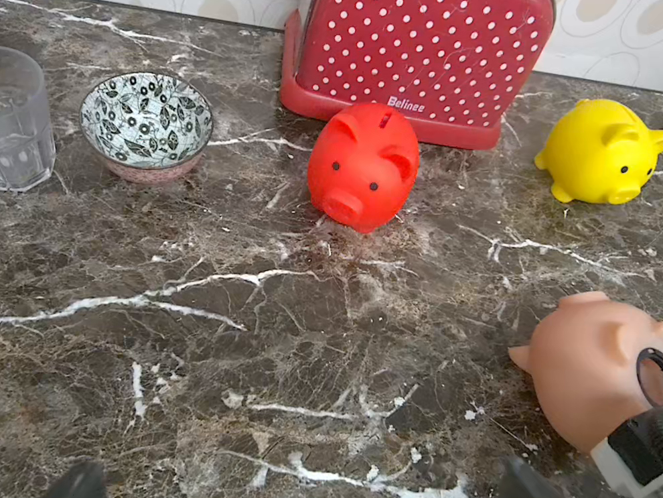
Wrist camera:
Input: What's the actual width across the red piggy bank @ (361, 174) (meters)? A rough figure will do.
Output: 0.09 m
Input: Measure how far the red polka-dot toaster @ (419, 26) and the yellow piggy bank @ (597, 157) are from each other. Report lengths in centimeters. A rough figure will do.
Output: 25 cm
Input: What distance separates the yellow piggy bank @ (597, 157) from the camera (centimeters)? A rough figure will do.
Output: 50 cm
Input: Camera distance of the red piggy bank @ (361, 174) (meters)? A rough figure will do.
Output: 0.39 m
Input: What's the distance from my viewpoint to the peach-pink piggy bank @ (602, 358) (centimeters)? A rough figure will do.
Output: 33 cm
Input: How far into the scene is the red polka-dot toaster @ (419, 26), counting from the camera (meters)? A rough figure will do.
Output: 0.44 m
